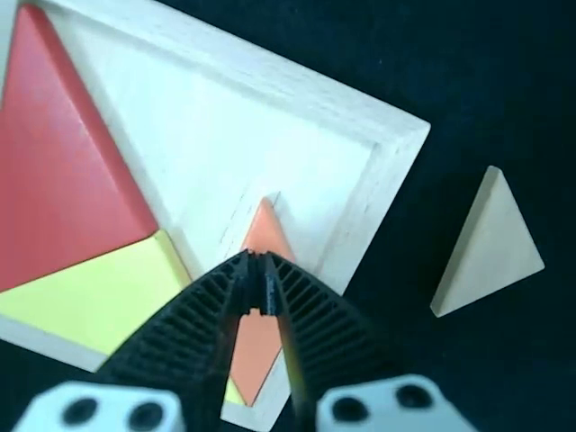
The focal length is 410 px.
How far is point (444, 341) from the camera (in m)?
0.139
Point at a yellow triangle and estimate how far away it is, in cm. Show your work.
Location: (100, 297)
Opposite edges: (40, 329), (187, 274)
Apparent size = sqrt((187 - 40)^2 + (329 - 274)^2) = 157 px
Actual size ≈ 5.3 cm
Distance from the camera = focal length * actual size / apparent size = 410 * 5.3 / 157 = 13.8 cm
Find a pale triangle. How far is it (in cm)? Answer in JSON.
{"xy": [490, 243], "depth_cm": 11.9}
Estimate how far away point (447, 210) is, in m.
0.124
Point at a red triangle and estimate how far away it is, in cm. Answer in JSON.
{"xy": [64, 170], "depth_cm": 11.8}
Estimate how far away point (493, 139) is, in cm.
11.7
